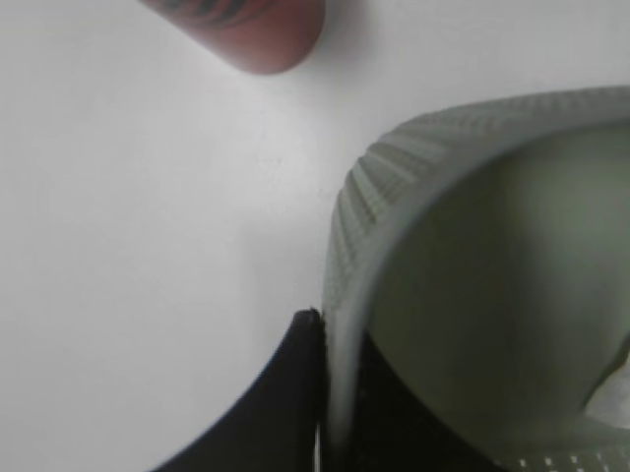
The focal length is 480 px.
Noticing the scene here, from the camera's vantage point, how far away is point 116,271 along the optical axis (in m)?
0.227

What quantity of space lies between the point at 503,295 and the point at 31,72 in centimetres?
21.4

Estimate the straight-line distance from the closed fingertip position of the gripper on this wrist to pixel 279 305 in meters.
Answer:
0.111

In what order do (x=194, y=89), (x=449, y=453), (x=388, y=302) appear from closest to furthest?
(x=449, y=453) → (x=388, y=302) → (x=194, y=89)

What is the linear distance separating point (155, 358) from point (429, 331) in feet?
0.449

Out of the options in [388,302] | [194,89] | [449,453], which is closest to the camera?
[449,453]

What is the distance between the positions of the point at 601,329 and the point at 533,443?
0.165 ft

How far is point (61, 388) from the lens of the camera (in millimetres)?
240

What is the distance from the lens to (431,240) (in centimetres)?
16.8

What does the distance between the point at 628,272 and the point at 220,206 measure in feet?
0.538

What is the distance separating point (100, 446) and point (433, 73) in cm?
24.1

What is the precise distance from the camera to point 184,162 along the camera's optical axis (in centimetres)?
21.5

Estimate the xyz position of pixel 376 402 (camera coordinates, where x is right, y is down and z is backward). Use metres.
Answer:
(0.010, 0.030, -0.079)

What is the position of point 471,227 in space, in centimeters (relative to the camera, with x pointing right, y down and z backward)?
(5.5, 0.3, -17.2)

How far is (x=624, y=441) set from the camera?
18.4 cm

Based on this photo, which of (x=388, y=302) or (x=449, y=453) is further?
(x=388, y=302)

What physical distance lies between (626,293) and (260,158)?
6.01 inches

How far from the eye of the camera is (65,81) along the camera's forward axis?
0.689 ft

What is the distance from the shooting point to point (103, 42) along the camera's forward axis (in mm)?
207

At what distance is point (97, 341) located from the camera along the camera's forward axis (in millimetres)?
235

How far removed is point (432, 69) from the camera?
0.672 ft

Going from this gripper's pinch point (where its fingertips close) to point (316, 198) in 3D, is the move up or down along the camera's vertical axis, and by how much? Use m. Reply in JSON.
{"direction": "up", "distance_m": 0.045}

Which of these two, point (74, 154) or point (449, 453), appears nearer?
point (449, 453)

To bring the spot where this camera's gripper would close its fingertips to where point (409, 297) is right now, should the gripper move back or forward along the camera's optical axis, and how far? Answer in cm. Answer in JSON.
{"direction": "forward", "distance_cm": 4.8}

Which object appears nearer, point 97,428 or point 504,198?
point 504,198

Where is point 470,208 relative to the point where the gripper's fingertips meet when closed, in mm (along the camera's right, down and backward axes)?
(52, -39, -51)

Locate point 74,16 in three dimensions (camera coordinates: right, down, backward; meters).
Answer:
(-0.102, -0.086, -0.207)
